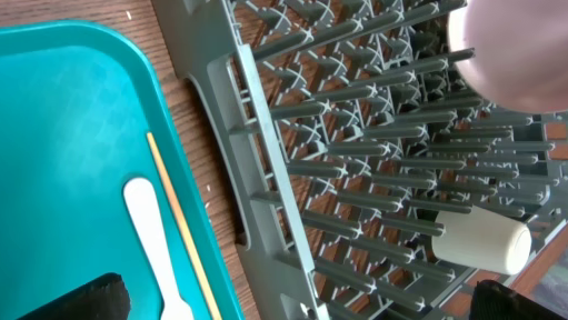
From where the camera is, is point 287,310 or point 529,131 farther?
point 529,131

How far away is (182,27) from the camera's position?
0.869ft

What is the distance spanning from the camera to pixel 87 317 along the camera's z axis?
0.079 meters

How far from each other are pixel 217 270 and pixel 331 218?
108 millimetres

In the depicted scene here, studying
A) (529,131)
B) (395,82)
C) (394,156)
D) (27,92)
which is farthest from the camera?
(529,131)

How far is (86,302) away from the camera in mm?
79

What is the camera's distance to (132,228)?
283 millimetres

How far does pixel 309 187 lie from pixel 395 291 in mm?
136

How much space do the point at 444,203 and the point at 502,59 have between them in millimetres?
168

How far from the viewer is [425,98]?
44.4 cm

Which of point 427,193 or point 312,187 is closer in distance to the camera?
point 312,187

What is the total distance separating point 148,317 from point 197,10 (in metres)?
0.235

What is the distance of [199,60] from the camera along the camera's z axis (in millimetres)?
263

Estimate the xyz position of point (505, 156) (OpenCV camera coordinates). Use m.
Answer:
(0.299, -0.005, 0.473)

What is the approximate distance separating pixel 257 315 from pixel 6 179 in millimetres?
234

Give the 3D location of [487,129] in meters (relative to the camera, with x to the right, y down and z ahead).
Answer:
(0.258, -0.039, 0.446)

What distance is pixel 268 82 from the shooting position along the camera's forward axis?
1.096ft

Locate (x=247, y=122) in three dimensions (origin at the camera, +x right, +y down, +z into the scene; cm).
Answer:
(-2.6, -2.6, 25.9)

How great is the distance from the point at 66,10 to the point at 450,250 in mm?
431

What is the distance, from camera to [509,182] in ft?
1.621

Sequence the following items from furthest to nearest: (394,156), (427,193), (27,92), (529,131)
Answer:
(529,131) → (427,193) → (394,156) → (27,92)

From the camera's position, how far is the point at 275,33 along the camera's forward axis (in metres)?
0.342

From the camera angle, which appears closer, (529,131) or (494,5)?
(494,5)
